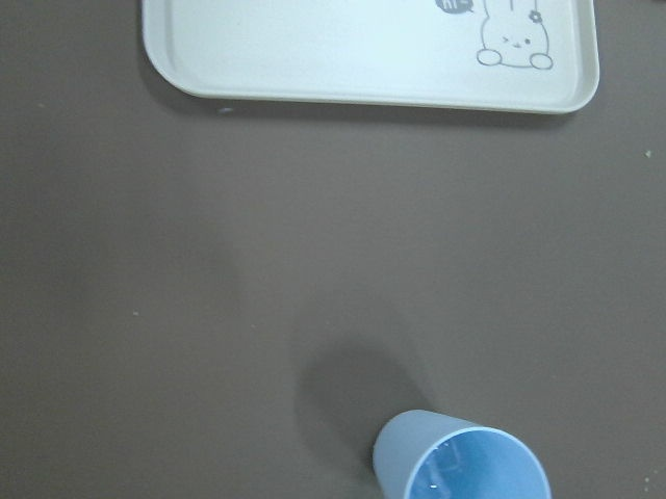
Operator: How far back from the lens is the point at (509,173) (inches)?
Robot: 13.3
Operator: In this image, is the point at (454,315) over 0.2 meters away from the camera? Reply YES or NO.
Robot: YES
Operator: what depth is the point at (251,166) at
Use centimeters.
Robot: 30.1
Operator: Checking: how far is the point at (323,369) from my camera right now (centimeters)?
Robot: 29.9
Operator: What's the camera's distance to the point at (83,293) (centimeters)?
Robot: 27.5
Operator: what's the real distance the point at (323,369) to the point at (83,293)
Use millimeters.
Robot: 146
